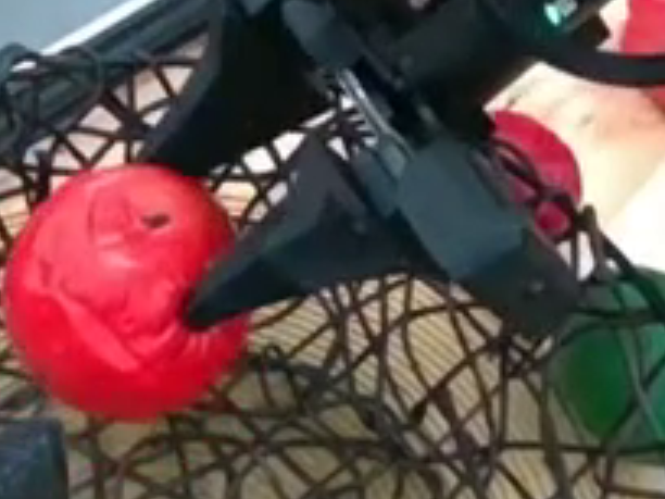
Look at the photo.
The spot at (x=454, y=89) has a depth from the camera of 0.284 m.
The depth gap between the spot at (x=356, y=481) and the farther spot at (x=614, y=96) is 0.181 m.
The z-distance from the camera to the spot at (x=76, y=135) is 0.404 m.
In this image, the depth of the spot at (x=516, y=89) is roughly 0.561 m.
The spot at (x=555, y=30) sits 0.281 m from the camera.
